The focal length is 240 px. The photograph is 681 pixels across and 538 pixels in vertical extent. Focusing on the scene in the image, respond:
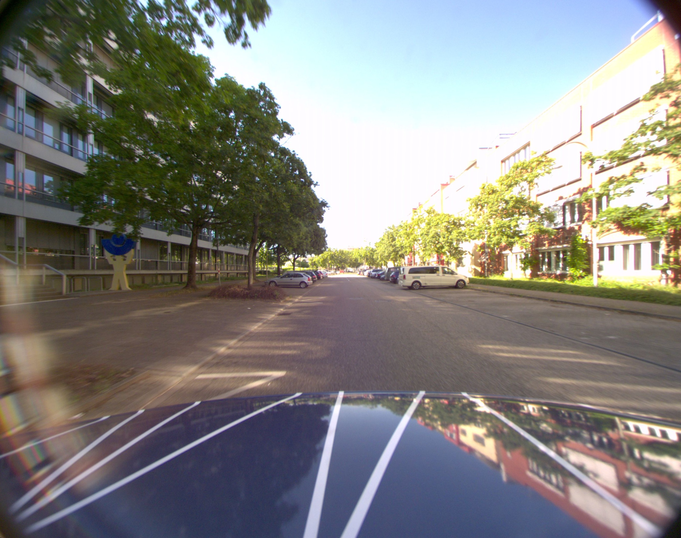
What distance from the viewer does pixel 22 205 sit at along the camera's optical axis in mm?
13004

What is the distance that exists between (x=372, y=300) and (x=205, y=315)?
789 centimetres

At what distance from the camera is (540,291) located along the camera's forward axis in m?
14.6

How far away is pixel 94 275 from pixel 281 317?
17.1m

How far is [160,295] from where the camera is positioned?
13.4 meters

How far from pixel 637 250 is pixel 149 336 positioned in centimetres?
2572

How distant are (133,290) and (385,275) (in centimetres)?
2360

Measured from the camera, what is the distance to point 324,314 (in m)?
9.18

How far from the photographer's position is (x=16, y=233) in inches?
537

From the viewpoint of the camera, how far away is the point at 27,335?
5543 mm

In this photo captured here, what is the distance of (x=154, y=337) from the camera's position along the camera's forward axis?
5.75 meters

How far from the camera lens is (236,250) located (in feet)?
130

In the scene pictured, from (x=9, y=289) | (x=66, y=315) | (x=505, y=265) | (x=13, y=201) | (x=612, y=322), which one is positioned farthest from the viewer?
(x=505, y=265)

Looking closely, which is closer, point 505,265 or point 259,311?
point 259,311

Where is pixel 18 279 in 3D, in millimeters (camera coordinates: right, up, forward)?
(-18542, -453, 13704)

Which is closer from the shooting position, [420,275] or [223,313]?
[223,313]

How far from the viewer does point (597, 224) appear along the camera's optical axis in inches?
433

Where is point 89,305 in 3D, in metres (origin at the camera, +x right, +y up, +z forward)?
(-10.37, -1.40, 9.82)

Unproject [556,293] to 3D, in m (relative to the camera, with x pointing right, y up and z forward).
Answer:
(12.24, -1.25, 13.66)

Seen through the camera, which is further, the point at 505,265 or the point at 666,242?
the point at 505,265

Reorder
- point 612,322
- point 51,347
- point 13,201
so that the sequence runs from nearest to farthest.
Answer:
point 51,347, point 612,322, point 13,201

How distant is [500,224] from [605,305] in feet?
28.1

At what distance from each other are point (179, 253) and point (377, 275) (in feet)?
85.0
